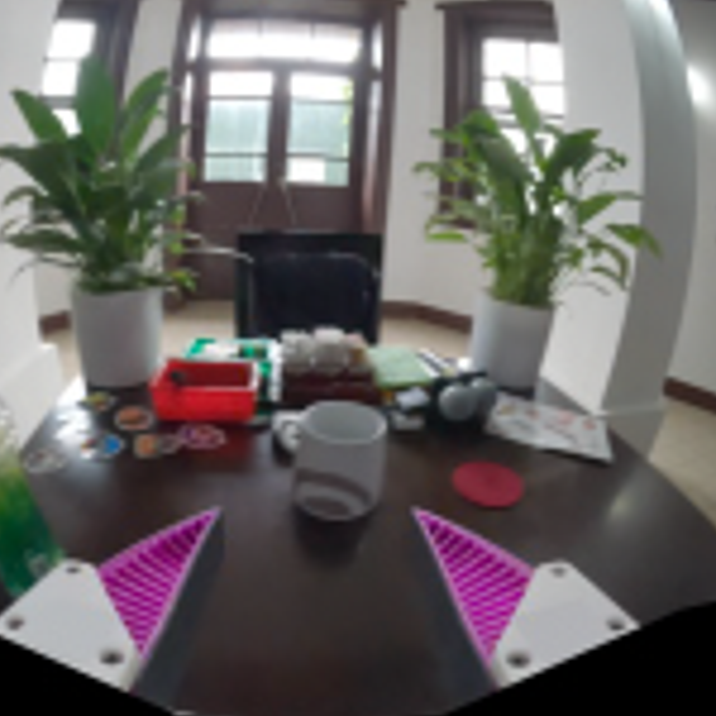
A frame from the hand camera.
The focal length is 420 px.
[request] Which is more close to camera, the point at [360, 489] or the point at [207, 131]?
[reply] The point at [360, 489].
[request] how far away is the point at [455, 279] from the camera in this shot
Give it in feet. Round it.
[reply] 11 ft.
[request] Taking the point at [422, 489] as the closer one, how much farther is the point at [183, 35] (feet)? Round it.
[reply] 6 ft.
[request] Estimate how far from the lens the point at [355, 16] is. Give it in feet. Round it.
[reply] 9 ft.
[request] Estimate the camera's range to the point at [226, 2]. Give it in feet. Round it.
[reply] 8 ft.
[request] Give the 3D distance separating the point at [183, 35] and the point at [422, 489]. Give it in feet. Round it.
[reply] 12 ft.
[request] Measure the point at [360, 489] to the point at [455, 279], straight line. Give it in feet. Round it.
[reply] 11 ft.
